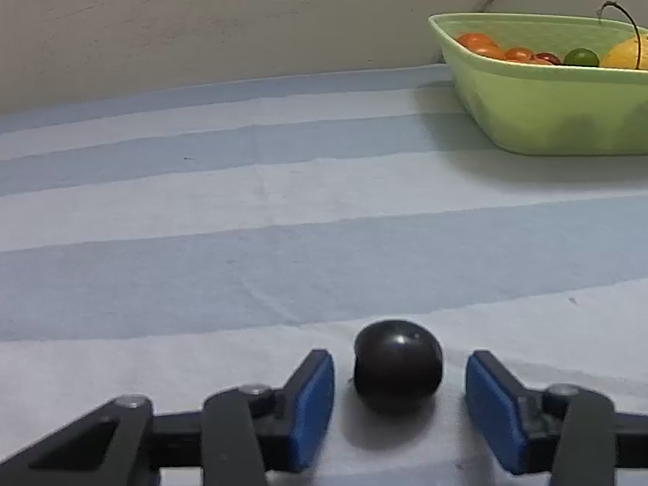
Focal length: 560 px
Query: Would a person facing the camera need to reach to their right to get the striped blue-and-white cloth seen at (166, 245)?
(a) no
(b) yes
Result: (b) yes
Query: Seen through the front of a slide of this image, which side holds the light green basket seen at (530, 109), left or right?
(a) left
(b) right
Result: (b) right
